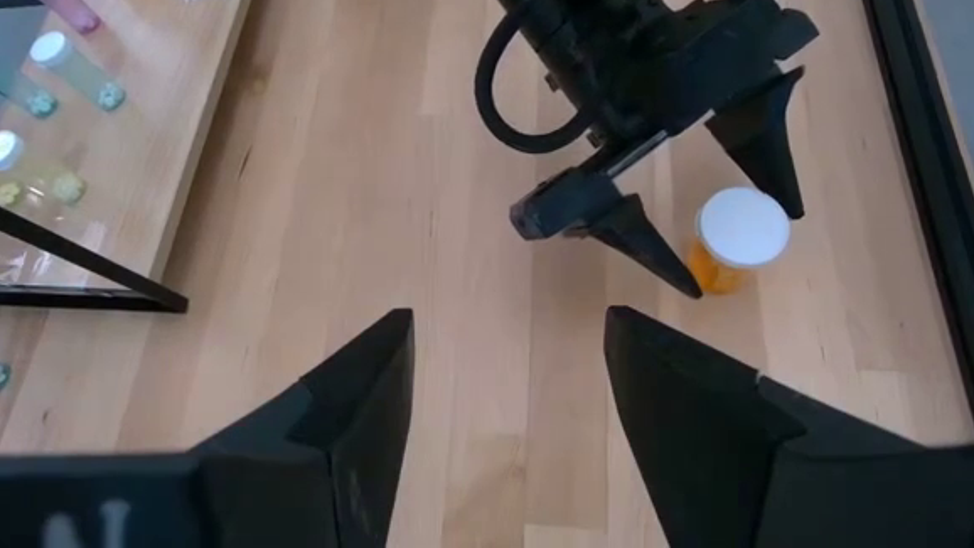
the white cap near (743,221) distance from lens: 0.293 meters
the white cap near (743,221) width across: 0.044 meters
